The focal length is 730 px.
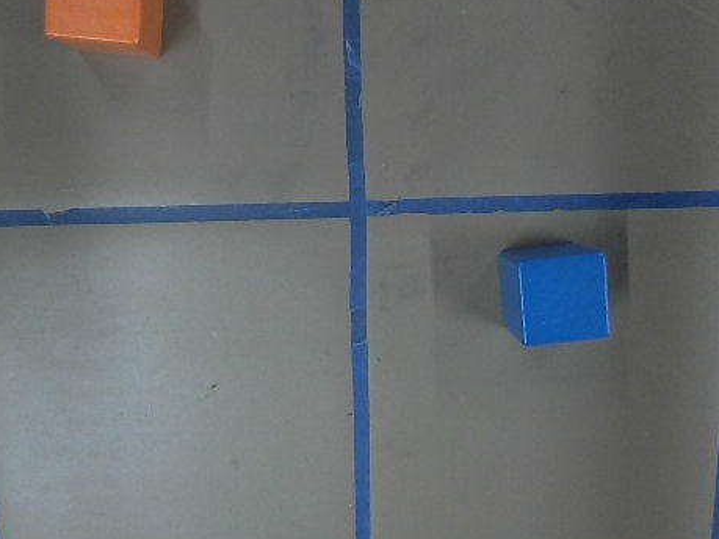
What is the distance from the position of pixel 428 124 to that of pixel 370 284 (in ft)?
0.333

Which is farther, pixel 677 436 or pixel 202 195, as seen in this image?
pixel 677 436

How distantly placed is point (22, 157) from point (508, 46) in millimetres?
294

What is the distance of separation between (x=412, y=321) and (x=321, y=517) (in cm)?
14.3

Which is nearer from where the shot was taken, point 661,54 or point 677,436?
point 661,54

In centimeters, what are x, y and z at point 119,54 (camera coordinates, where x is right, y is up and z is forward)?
(-13.9, 12.5, 42.6)

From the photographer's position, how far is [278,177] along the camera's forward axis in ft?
1.442

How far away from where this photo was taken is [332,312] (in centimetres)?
45.1

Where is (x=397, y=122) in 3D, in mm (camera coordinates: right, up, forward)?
(22, 87, 437)

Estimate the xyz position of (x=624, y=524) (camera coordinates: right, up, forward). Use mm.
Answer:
(174, -168, 475)

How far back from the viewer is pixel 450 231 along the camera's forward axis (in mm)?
446

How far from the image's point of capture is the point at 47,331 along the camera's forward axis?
448 mm

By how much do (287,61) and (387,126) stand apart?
2.72 inches

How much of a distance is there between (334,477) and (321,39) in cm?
27.0

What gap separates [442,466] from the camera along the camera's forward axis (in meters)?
0.466

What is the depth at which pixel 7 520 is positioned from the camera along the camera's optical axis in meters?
0.464

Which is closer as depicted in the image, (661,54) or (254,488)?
(661,54)

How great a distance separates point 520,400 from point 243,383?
176mm

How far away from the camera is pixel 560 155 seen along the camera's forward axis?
0.442 metres

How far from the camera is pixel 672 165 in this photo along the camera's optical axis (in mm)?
445

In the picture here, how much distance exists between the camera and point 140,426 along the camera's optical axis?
18.02 inches
